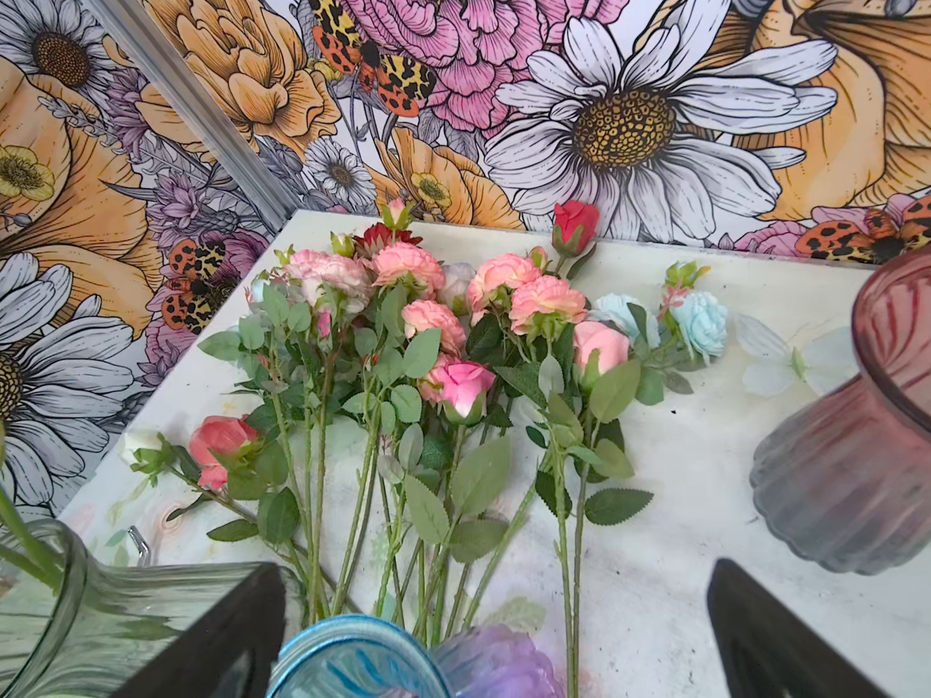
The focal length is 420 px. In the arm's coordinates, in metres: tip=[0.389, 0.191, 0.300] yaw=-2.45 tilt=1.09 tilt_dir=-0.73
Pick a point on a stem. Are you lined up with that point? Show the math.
Stem: at (43, 575)
Spot straight below the gripper: (601, 632)
Error right in the picture ≈ -0.280 m
Error up in the picture ≈ 0.018 m
Picture right, in the arm's axes = (cos(yaw), sin(yaw)) = (cos(-2.45), sin(-2.45)) = (-0.770, -0.638)
Picture up, in the arm's axes = (-sin(yaw), cos(yaw)) = (0.638, -0.770)
Move = error right × picture right + error up × picture up = -0.280 × (-0.770, -0.638) + 0.018 × (0.638, -0.770) = (0.227, 0.165) m
Target = tip + move = (0.389, 0.191) + (0.227, 0.165) = (0.616, 0.356) m
Distance to move = √(0.227² + 0.165²) = 0.281 m
Lined up (within 0.02 m)? 0.281 ≥ 0.02, so no
